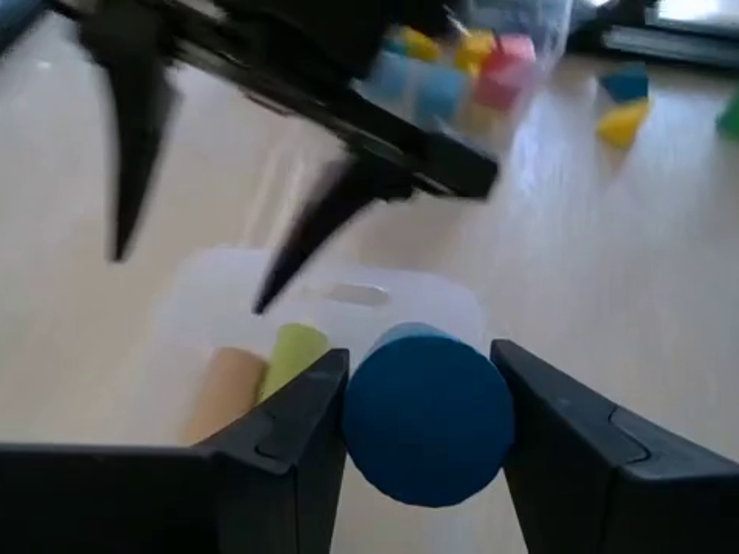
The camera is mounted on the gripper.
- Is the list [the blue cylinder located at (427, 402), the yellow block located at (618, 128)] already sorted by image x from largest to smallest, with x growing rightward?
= no
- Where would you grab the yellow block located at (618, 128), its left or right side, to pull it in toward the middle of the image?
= left
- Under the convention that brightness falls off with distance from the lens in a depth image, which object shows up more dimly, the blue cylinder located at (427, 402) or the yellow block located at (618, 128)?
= the yellow block
